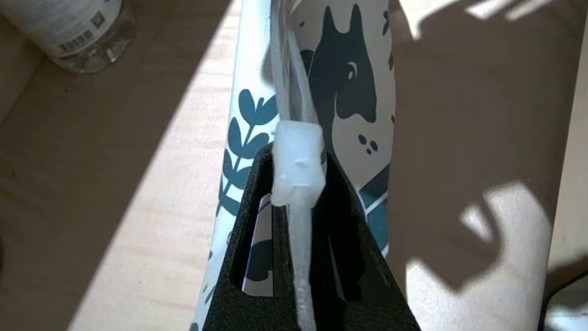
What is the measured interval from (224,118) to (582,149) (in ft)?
3.247

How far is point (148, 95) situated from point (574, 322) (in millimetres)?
634

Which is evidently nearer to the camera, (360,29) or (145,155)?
(360,29)

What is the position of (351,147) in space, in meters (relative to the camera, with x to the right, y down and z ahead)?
(0.018, -0.006, 0.152)

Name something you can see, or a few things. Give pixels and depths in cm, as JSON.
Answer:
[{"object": "bag", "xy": [344, 70], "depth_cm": 14.7}]

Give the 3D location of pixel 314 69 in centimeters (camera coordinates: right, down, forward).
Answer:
(0.6, -2.7, 13.6)

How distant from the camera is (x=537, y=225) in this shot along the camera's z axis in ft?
0.715

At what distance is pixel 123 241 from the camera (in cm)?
25.9

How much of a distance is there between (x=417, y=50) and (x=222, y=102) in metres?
0.116

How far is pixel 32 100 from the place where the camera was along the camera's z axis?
0.344 m

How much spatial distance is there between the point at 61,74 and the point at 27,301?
6.91 inches

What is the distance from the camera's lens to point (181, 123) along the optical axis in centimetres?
28.8

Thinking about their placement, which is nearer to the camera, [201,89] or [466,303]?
[466,303]

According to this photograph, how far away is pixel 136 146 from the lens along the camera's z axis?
29.0 cm

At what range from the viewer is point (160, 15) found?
345 mm

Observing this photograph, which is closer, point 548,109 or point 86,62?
point 548,109

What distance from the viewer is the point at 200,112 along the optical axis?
28.8 centimetres

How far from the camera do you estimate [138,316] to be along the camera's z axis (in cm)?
23.5
